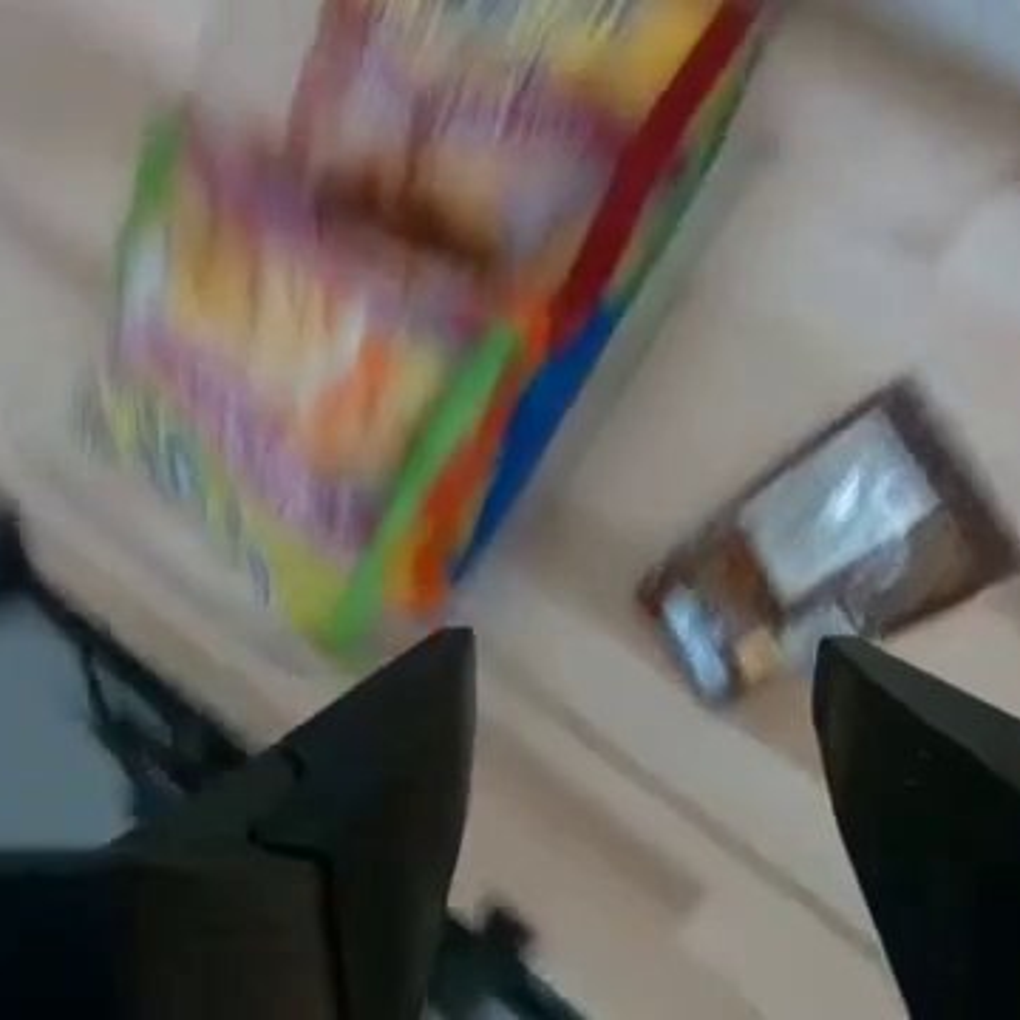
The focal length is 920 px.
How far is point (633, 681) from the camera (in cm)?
36.5
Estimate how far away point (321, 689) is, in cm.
40.5
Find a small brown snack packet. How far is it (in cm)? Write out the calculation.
Position in the image: (862, 536)
Endpoints: (669, 648), (968, 469)
Apparent size = sqrt((968 - 669)^2 + (648 - 469)^2) = 348 px
Actual size ≈ 12.6 cm
Depth = focal length * actual size / apparent size = 920 * 12.6 / 348 = 33.3 cm
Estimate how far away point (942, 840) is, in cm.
7.7
